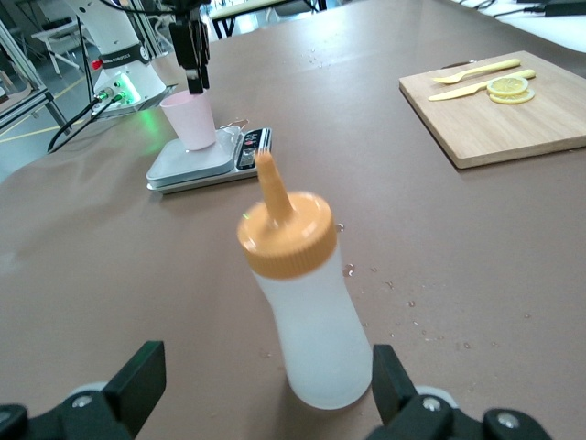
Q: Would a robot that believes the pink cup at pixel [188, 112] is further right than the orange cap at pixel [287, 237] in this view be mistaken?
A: yes
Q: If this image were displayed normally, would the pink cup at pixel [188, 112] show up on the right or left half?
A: left
